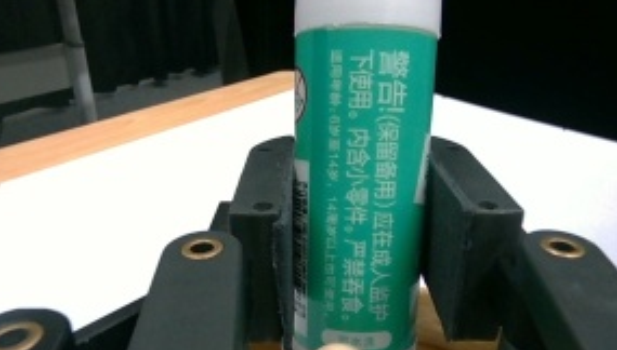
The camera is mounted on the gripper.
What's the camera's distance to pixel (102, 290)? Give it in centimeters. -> 22.7 cm.
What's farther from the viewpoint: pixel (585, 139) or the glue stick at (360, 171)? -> Pixel (585, 139).
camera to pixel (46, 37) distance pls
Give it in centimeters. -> 187.4 cm.
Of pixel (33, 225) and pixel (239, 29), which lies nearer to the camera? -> Pixel (33, 225).
